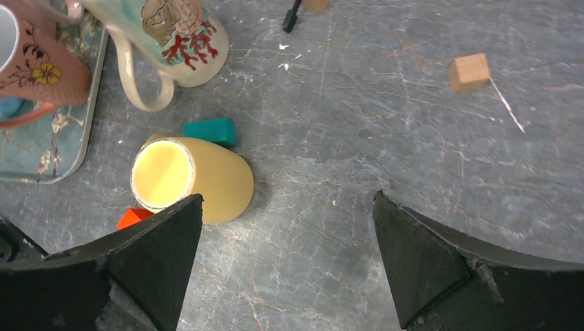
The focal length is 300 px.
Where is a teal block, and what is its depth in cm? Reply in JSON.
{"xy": [213, 130], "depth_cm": 31.0}
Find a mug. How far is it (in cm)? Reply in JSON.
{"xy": [183, 165], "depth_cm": 22.4}
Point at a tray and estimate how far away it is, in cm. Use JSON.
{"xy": [43, 147], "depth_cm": 38.0}
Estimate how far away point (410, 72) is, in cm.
30.3
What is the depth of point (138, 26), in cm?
25.2
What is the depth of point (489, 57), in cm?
29.0
